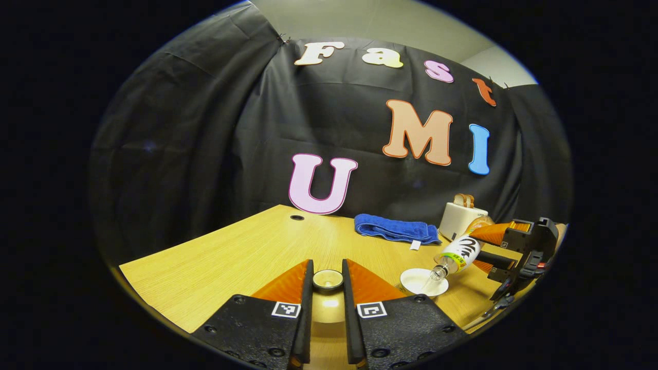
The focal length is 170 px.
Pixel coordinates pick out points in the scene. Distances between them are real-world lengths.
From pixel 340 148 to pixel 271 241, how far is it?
0.549 meters

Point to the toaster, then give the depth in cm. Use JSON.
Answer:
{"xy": [460, 218], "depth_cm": 46.4}

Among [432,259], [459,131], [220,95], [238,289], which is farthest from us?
[459,131]

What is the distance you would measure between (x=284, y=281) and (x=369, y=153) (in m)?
0.688

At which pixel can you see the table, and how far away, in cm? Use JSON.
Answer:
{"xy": [242, 256], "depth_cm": 27.1}

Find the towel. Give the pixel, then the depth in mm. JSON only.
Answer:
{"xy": [393, 229], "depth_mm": 539}

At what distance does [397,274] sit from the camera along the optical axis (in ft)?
0.937

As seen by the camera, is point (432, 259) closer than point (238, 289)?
No

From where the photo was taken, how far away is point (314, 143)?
757 mm

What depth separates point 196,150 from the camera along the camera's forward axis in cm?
45.1

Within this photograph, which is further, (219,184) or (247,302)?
(219,184)

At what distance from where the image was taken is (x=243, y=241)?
337mm

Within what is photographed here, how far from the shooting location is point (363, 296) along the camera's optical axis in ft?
0.270

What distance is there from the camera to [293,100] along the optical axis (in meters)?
0.733

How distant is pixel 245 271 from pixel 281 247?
0.440 feet

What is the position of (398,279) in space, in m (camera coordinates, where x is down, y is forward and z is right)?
(0.208, 0.264, 0.142)

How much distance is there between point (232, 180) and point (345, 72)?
0.858m

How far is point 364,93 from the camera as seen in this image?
0.662 metres

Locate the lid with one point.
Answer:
(328, 280)

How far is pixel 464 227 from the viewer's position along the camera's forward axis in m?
0.425

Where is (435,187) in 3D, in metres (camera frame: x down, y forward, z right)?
(-0.010, 0.644, 0.493)
